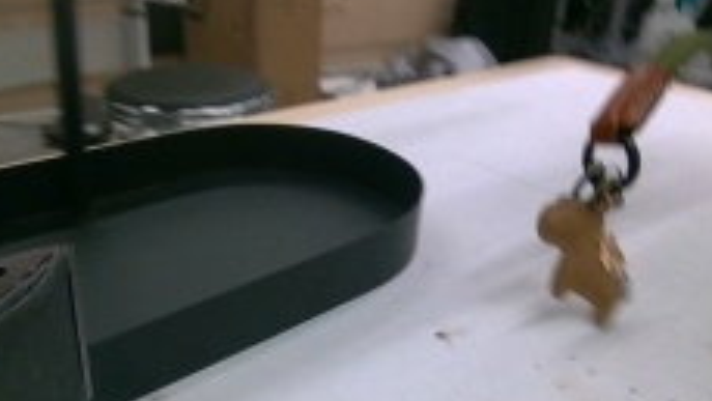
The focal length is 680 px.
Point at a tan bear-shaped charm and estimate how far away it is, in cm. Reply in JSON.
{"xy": [592, 268], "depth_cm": 28.3}
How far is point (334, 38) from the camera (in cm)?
308.8
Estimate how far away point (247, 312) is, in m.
0.250
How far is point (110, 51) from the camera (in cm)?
193.3
